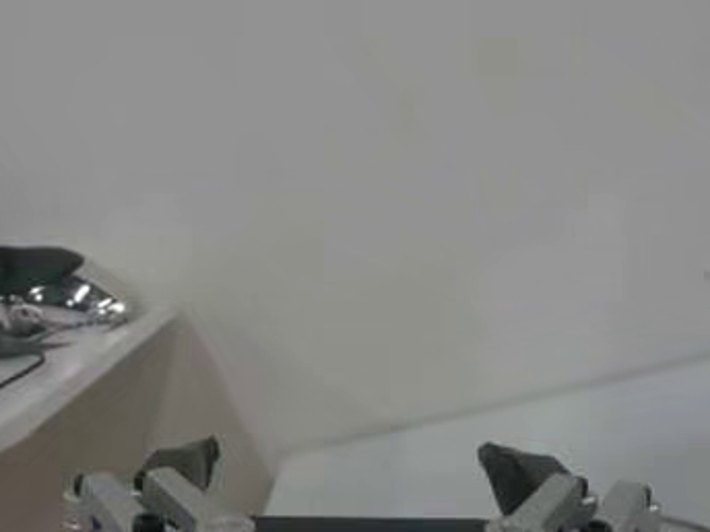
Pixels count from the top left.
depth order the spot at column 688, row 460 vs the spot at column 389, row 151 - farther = The spot at column 389, row 151
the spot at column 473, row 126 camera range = 67.8 centimeters
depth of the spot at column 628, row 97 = 66.3 centimeters
